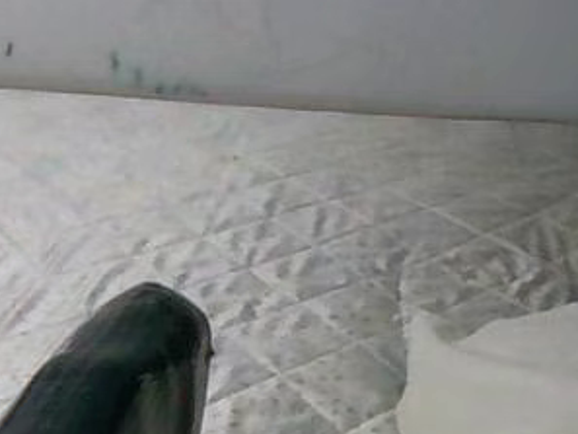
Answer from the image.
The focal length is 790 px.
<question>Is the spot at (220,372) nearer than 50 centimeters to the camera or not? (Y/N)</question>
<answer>N.</answer>
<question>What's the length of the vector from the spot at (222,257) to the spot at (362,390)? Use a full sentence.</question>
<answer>The spot at (222,257) and the spot at (362,390) are 28.9 centimeters apart.</answer>
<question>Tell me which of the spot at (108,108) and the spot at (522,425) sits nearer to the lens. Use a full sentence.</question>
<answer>Depth-wise, of the spot at (108,108) and the spot at (522,425), the nearer is the spot at (522,425).</answer>
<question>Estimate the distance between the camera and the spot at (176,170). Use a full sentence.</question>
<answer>The distance between the camera and the spot at (176,170) comes out to 118.9 centimeters.</answer>
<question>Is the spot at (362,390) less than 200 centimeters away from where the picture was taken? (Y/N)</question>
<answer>Y.</answer>
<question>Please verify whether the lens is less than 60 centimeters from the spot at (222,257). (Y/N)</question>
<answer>N.</answer>
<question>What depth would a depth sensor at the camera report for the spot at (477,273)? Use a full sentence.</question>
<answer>The spot at (477,273) appears at a camera distance of 92.0 centimeters.</answer>
